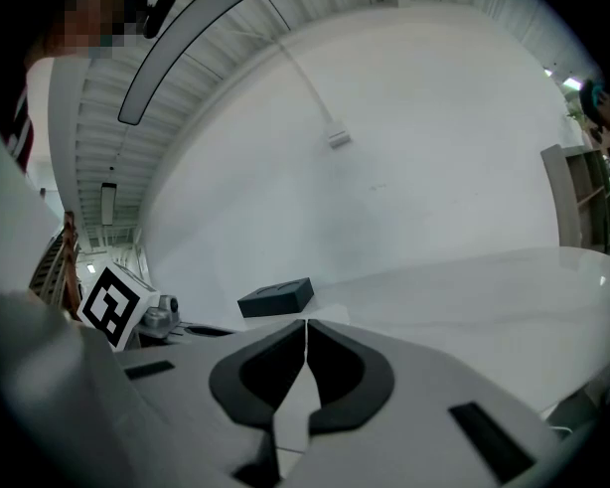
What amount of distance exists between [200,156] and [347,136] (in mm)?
1060

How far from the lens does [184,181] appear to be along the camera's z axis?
100.5cm

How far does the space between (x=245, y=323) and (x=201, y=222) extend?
82.3 cm

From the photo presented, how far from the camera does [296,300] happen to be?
1.379 ft

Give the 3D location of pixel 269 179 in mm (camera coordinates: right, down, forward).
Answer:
(-167, -306, 668)

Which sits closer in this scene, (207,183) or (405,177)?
(405,177)

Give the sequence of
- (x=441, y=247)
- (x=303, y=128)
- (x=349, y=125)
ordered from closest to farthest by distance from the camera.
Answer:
1. (x=441, y=247)
2. (x=349, y=125)
3. (x=303, y=128)

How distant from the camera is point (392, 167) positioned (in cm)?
46.4

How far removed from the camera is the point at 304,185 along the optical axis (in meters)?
0.60

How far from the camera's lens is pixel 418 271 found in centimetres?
41.5

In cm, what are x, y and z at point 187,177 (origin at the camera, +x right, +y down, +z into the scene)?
(-96.0, -54.4, 98.0)

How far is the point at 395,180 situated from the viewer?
0.47 m

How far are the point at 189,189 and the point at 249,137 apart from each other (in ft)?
2.23

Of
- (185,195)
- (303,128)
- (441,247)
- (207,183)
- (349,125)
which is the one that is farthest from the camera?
(185,195)

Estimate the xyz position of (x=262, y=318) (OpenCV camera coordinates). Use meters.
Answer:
(-0.137, 0.243, 0.450)

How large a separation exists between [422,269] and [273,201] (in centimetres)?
65.2

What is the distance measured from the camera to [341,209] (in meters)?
0.56

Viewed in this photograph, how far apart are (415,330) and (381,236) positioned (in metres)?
0.37

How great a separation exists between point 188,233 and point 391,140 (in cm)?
139.6

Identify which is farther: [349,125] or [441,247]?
[349,125]

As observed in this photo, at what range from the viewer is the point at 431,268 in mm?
396

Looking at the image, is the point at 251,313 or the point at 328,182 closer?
the point at 251,313

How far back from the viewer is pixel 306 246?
0.63 metres
